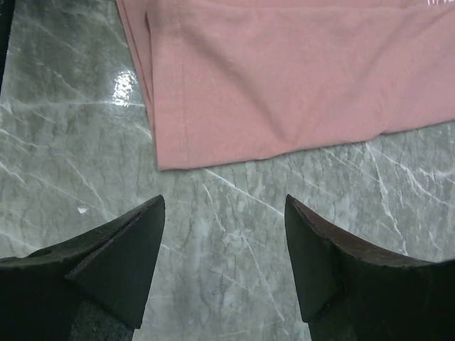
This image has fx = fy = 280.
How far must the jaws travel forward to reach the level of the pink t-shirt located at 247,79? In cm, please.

about 13.6 centimeters

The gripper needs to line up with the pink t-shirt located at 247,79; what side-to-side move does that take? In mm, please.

right 17 millimeters

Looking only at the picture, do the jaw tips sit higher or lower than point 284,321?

higher

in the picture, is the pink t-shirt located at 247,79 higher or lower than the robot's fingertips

higher

